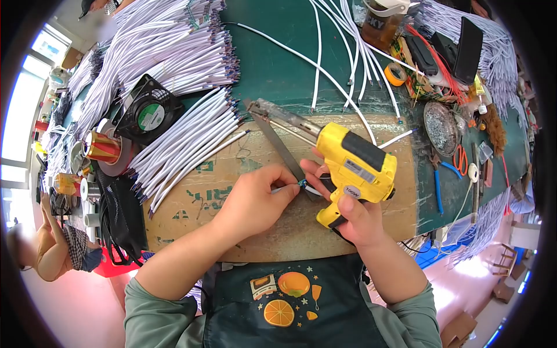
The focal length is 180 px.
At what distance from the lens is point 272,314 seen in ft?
0.588

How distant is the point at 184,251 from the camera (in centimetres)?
20.6

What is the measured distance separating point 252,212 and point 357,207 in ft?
0.397

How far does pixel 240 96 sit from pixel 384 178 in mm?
296

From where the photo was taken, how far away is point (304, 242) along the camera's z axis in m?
0.297

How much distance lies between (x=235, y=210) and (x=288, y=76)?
27.6 centimetres

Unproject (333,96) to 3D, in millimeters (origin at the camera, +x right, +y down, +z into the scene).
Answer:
(117, -154, 316)

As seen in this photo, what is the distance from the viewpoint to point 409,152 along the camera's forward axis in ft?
0.957

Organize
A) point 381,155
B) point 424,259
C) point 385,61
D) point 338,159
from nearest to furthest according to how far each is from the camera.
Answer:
point 381,155 < point 338,159 < point 385,61 < point 424,259

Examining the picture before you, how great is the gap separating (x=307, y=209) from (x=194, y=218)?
0.213 meters

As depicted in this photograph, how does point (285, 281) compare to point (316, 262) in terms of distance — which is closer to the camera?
point (285, 281)

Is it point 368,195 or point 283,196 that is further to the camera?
point 283,196

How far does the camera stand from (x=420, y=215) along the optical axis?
28.2 cm

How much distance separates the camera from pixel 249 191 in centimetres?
21.9

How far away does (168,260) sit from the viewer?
200mm

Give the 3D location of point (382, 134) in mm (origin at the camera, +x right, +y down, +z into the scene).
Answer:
(212, -77, 298)

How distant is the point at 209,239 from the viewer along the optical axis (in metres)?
0.209

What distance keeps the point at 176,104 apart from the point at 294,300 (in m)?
0.421

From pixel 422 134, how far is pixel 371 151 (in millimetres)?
301

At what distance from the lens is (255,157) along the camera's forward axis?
0.314 metres

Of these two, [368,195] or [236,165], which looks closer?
[368,195]

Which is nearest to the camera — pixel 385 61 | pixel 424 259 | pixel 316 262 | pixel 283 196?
pixel 283 196

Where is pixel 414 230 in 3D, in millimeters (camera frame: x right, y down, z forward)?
(301, 120, 281)
